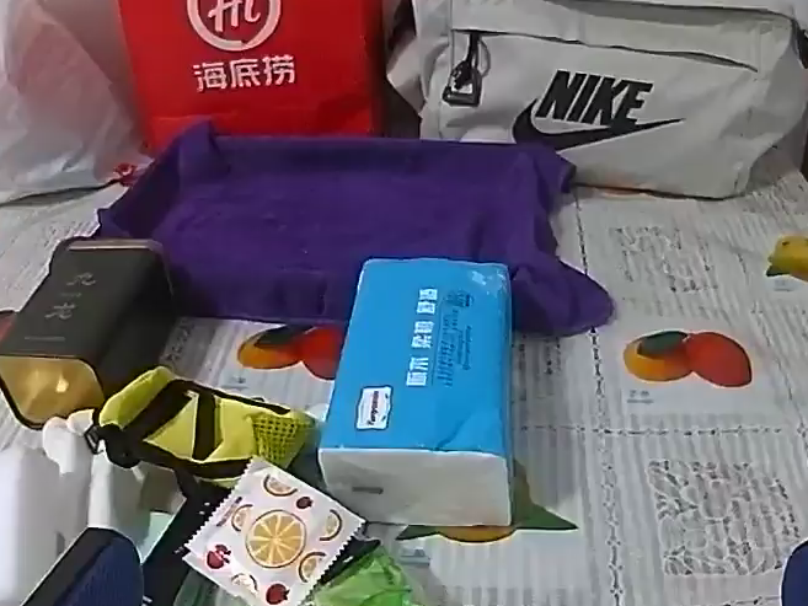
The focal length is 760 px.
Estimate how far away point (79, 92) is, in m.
0.616
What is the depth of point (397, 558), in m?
0.350
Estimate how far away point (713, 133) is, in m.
0.604
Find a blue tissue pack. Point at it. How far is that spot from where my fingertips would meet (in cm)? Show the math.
Where the fingertips would meet: at (470, 527), depth: about 12.9 cm
Blue tissue pack: at (423, 387), depth: about 36.4 cm
Ahead = object depth - fingertip depth = 36.4 - 12.9 = 23.5 cm
Right of the fingertips: about -2.0 cm
Down from the fingertips: about -0.3 cm
Distance = sqrt(ahead^2 + right^2 + down^2) = sqrt(23.5^2 + (-2.0)^2 + (-0.3)^2) = 23.6 cm
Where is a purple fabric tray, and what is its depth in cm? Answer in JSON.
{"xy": [325, 221], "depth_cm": 59.7}
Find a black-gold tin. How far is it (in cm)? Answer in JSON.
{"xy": [85, 332], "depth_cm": 39.5}
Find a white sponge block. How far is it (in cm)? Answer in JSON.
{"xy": [14, 523], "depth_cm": 29.8}
